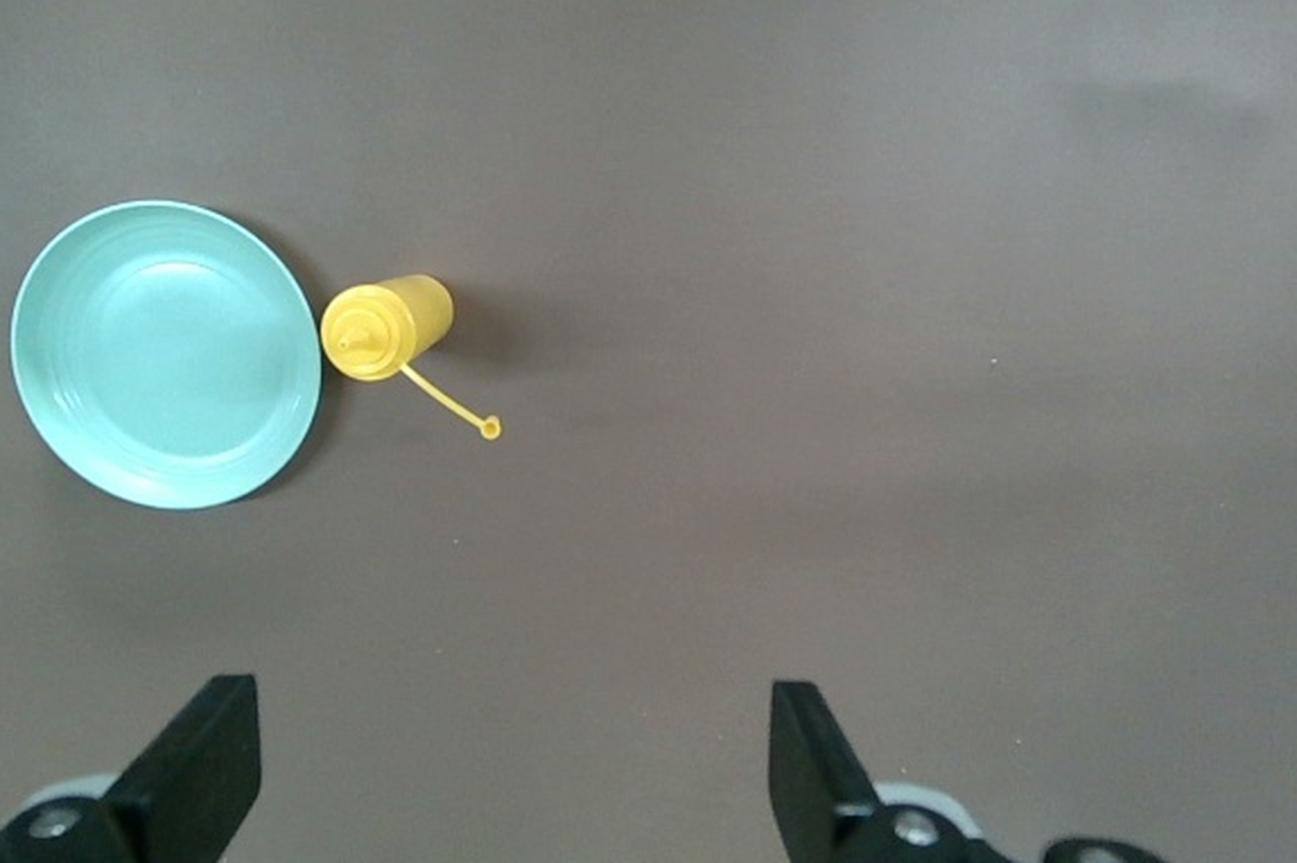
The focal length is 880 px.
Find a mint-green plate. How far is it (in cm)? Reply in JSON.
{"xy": [163, 333], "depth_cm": 57.1}
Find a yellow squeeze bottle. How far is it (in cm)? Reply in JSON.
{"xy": [380, 326], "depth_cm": 42.3}
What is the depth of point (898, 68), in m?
0.542
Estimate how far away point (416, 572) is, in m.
0.605
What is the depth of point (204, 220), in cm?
54.3
